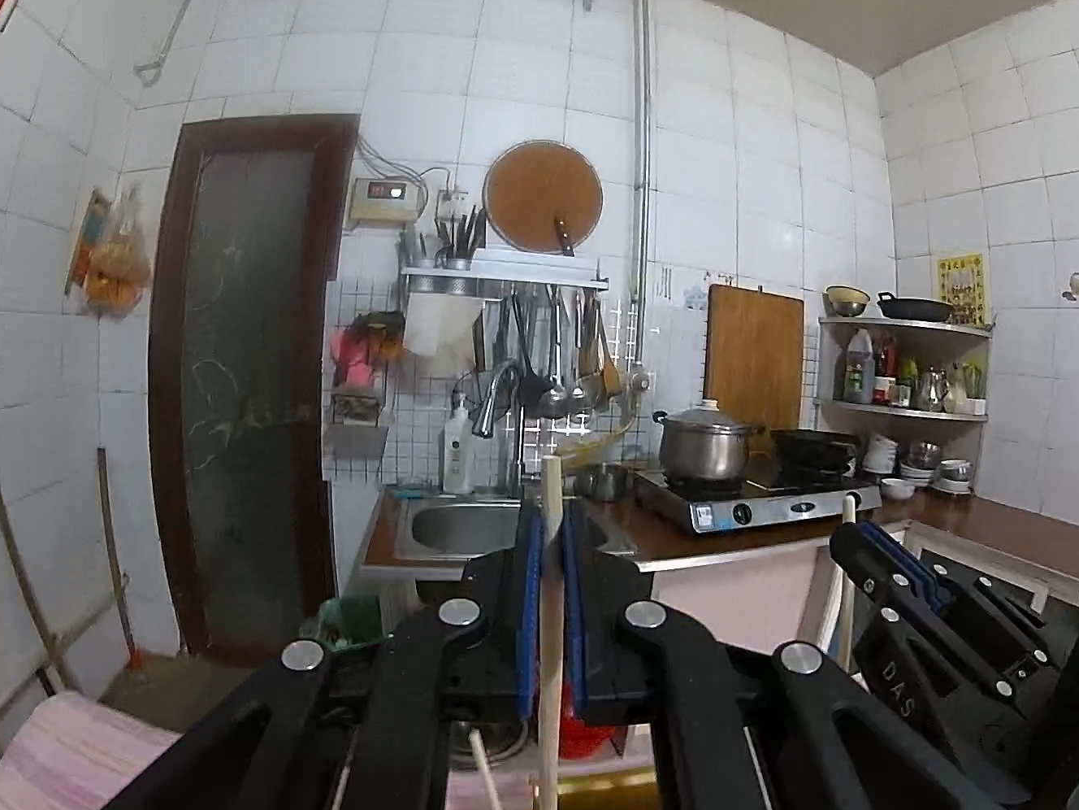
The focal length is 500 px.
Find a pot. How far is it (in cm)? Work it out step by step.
Position in the image: (705, 445)
Edge pixels: (708, 399), (708, 481)
Size in the image = 481 - 399 = 82 px
Real size ≈ 21.6 cm
Distance = focal length * real size / size in the image = 500 * 21.6 / 82 = 131.7 cm
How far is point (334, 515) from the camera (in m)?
1.415
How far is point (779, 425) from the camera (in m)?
1.715
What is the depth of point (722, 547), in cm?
108.1
